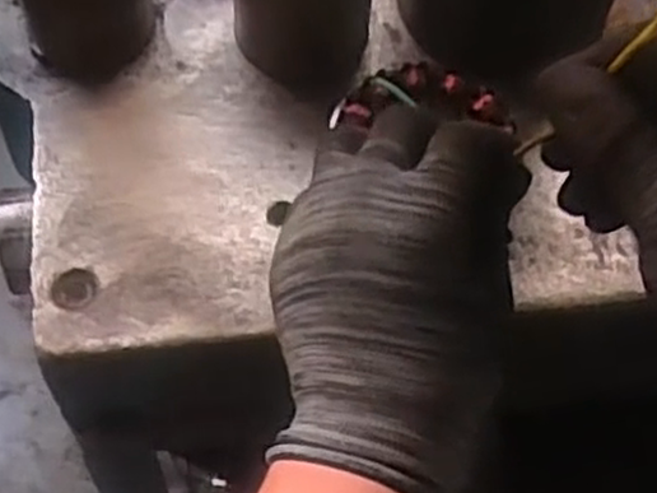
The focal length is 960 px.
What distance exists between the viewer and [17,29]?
20.18 inches

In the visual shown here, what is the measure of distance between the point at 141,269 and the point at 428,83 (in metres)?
0.161

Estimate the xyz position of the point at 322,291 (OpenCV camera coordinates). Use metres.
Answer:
(-0.002, 0.017, 0.349)

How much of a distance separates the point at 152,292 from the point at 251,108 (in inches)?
4.51

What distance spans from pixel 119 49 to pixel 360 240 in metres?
0.220

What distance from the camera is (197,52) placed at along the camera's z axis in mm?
510

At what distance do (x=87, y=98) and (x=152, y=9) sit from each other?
6.4 centimetres

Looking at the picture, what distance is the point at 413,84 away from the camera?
46.4cm

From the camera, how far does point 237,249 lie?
1.472 feet

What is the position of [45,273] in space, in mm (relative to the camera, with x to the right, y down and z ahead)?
(-129, 13, 435)

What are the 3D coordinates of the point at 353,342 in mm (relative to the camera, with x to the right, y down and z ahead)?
(9, 35, 344)

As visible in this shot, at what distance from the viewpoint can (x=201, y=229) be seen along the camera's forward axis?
454 millimetres

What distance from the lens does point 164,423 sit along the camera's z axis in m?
0.509

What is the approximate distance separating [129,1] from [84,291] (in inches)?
5.92

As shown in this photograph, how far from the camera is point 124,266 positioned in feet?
1.439

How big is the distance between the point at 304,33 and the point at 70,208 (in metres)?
0.145

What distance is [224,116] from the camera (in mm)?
492

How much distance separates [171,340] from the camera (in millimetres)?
423
